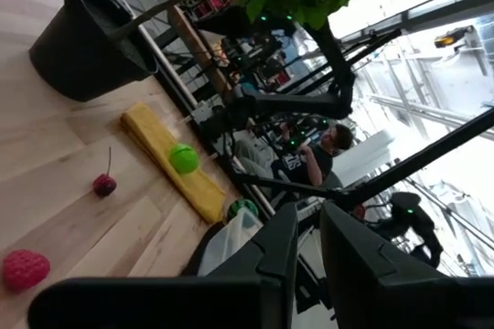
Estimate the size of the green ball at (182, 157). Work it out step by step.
True size ~ 5.4 cm
Edges: (172, 147), (194, 170)
Apparent size = sqrt((194 - 172)**2 + (170 - 147)**2) = 32 px
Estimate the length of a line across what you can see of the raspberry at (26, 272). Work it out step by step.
True size ~ 2.6 cm
Edges: (26, 250), (26, 289)
Apparent size = 289 - 250 = 39 px
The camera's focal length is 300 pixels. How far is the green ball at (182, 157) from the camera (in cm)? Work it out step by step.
Distance from the camera = focal length * true size / apparent size = 300 * 5.4 / 32 = 50.6 cm
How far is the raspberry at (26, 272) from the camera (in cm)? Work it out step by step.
Distance from the camera = focal length * true size / apparent size = 300 * 2.6 / 39 = 20.0 cm
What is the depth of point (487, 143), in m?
3.54
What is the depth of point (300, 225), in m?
0.88
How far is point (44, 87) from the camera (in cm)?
33.7
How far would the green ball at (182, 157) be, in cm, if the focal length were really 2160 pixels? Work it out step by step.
Distance from the camera = focal length * true size / apparent size = 2160 * 5.4 / 32 = 364.5 cm
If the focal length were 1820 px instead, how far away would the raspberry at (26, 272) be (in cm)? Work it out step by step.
Distance from the camera = focal length * true size / apparent size = 1820 * 2.6 / 39 = 121.3 cm
